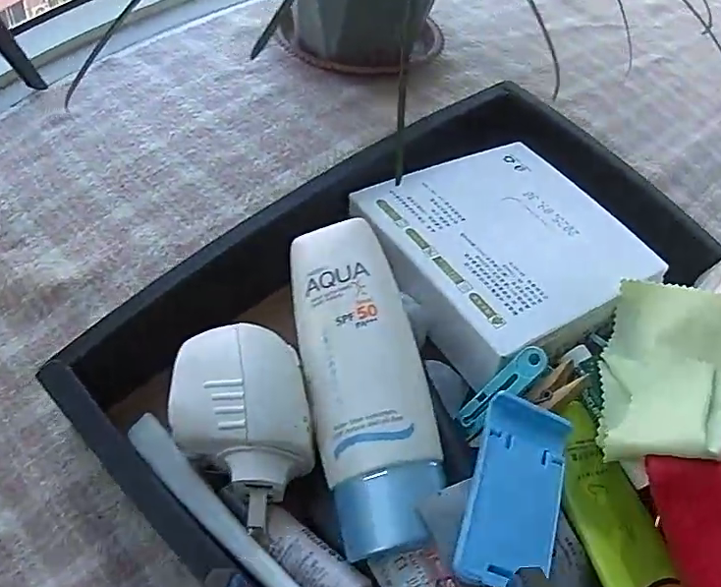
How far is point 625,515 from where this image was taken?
22.4 cm

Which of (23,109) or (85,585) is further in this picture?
(23,109)

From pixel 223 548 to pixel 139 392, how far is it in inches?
3.32

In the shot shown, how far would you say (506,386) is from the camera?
0.245 metres

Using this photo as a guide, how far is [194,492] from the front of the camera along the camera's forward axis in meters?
0.215

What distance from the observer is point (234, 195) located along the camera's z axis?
0.337m

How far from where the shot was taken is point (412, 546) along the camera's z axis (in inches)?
7.87

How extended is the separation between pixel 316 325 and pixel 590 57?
0.408m

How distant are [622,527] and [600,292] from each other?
0.363ft

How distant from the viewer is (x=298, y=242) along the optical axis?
27.0 centimetres

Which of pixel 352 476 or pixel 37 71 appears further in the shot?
pixel 37 71

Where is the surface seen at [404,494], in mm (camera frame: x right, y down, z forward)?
(15, 70, 204)

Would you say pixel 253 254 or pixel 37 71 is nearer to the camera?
pixel 253 254

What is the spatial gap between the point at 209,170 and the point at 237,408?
0.601ft

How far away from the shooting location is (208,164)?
0.349m

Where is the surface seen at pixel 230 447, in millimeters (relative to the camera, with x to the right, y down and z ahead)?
(-48, 55, 212)

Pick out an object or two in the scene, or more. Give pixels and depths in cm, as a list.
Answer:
- sunscreen tube [362, 367]: 22.9 cm
- blue phone stand [509, 490]: 21.1 cm
- light green cloth [666, 375]: 24.0 cm
- black tray [152, 337]: 24.8 cm

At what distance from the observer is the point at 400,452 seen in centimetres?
21.1
